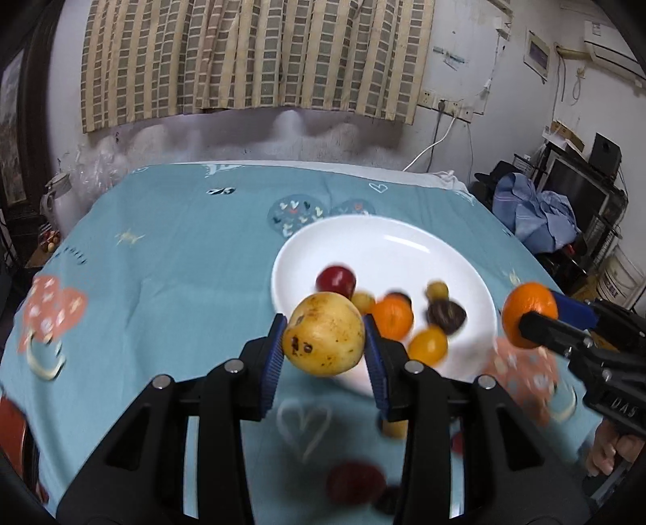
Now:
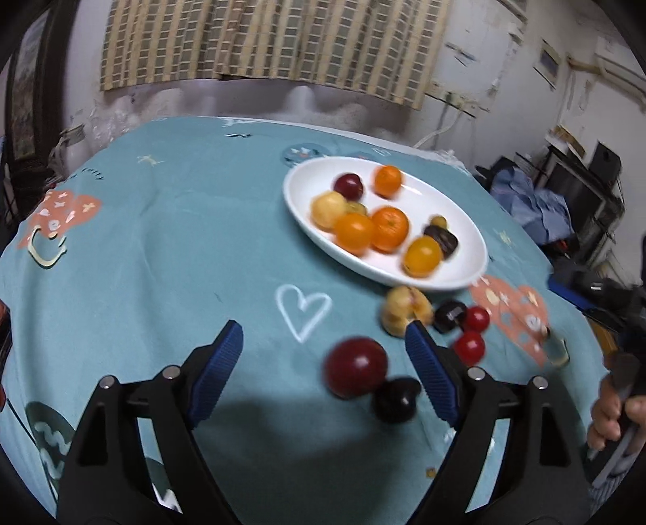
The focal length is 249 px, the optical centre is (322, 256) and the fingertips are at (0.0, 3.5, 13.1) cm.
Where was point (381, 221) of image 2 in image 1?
[383, 319]
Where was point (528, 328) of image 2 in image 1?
[535, 388]
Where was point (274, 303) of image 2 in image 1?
[275, 425]
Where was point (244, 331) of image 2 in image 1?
[248, 465]
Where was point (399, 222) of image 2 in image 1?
[401, 317]
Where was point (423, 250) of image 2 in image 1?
[428, 346]
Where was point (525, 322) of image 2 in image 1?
[532, 381]
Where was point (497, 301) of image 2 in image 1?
[504, 368]
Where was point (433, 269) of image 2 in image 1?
[437, 362]
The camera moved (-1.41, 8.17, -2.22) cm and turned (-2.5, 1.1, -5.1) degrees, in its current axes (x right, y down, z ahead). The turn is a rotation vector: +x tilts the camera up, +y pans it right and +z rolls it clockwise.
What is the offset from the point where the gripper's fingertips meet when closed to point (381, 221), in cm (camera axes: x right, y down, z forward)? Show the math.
In image 1: (383, 319)
Lens distortion: small
With the camera's turn undone = (383, 319) rotated by (2.5, -1.1, 5.1) degrees = (372, 312)
Disparity in y = 312 − 221 = 91 px
Pixels from centre = 312 − 256 = 56 px
Depth = (focal length × move down − pixels from centre × move ahead) / disparity = (249 × 8.17 − 56 × (-2.22)) / 91 = (2034.33 − (-124.32)) / 91 = 2158.65 / 91 = 23.7 cm
Right of the camera = (x − centre x) × depth / focal length = (381 − 322) × 23.7 / 249 = 5.6 cm
Down from the camera = (y − centre y) × depth / focal length = (221 − 256) × 23.7 / 249 = -3.3 cm
From the fingertips = (right, down, depth) − fingertips = (5.6, -3.3, 23.7) − (0.0, 3.5, 13.1) = (5.6, -6.8, 10.6) cm
If I closed now, would that point be between the fingertips? no
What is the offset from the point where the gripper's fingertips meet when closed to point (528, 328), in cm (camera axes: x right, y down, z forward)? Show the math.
In image 1: (535, 388)
Lens distortion: too large to triangulate
Depth ≈ 20.6 cm
Right of the camera ≈ 24.1 cm
Down from the camera ≈ 8.5 cm
From the fingertips = (right, down, depth) − fingertips = (24.1, 8.5, 20.6) − (0.0, 3.5, 13.1) = (24.1, 5.0, 7.5) cm
If I closed now, would that point be between the fingertips? no
